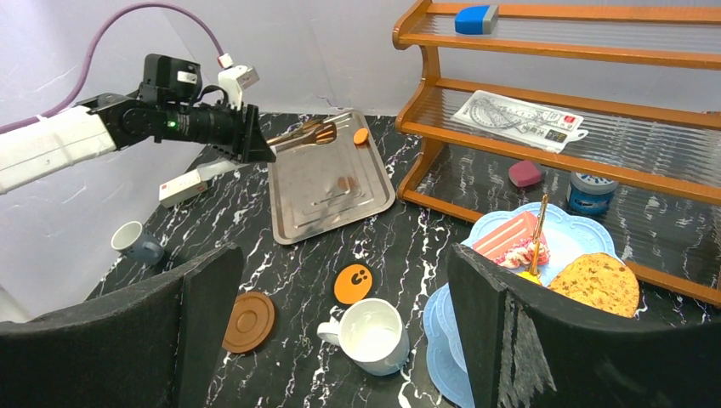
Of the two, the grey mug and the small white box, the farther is the small white box.
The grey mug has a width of 0.07 m.
